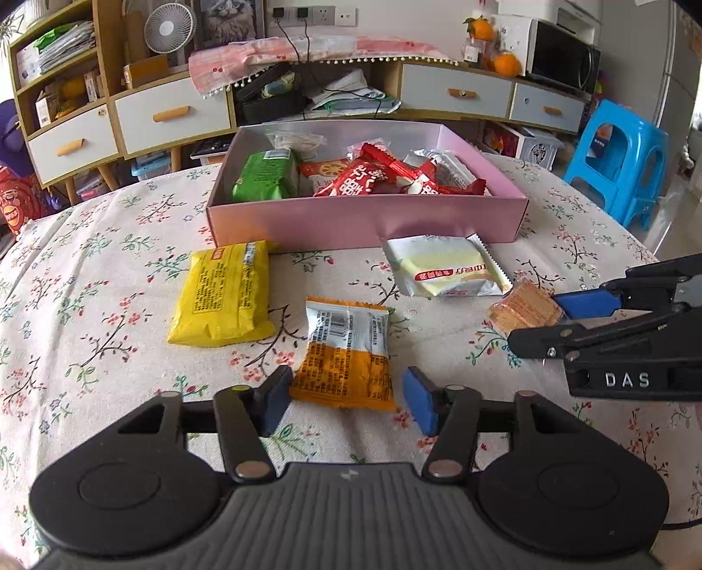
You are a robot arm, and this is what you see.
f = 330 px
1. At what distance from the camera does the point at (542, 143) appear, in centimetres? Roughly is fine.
111
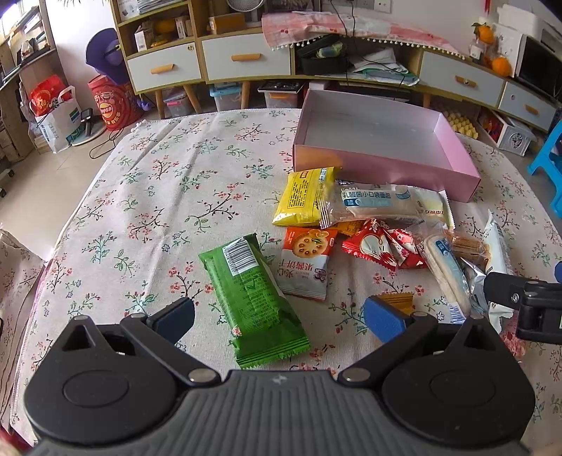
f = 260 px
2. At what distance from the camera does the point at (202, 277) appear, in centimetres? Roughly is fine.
24
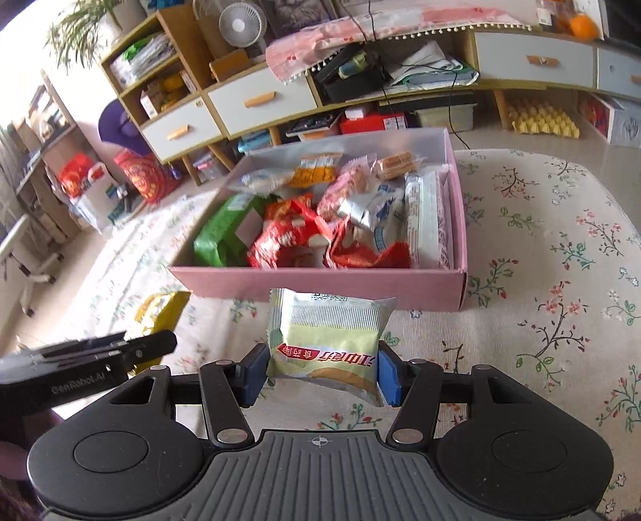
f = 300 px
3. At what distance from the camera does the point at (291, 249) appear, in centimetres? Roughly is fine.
22
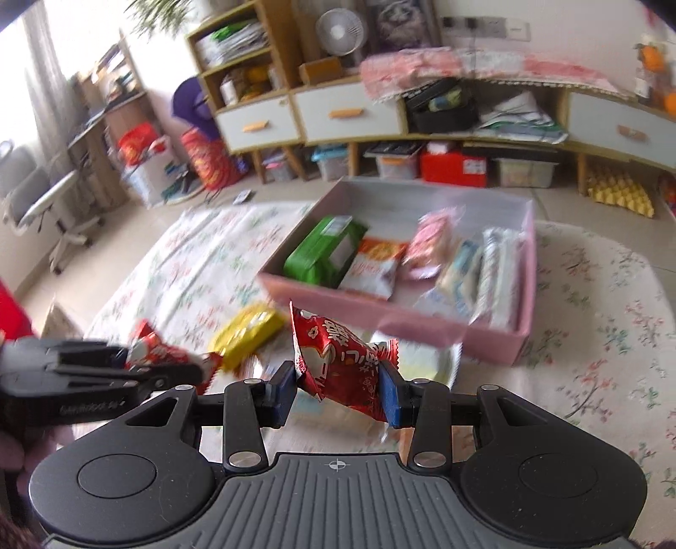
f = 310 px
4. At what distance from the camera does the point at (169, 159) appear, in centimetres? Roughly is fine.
154
